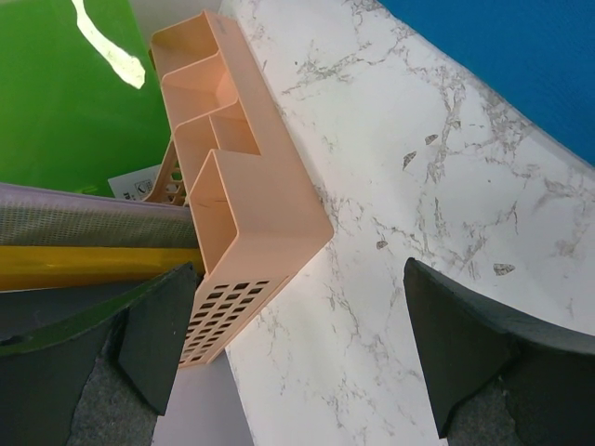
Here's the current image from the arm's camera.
Estimate the camera's range to the blue cloth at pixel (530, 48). I need it in cm.

~18.1 cm

In this image, is the peach divided tray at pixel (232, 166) less than 7 cm from the tips of the fingers? Return a boolean.

false

Left or right: which way must the jaws travel to line up with the blue cloth?

right

